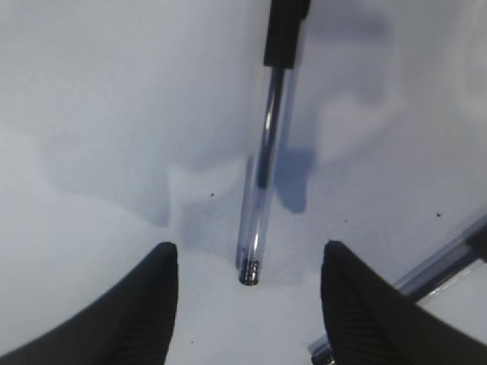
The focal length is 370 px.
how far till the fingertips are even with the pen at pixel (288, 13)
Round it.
0.03 metres.
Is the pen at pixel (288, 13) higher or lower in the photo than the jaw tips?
Higher.
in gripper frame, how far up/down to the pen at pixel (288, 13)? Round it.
Up by 0.08 metres.
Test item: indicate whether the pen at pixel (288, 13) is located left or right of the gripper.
Right.
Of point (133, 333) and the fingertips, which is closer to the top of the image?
The fingertips.
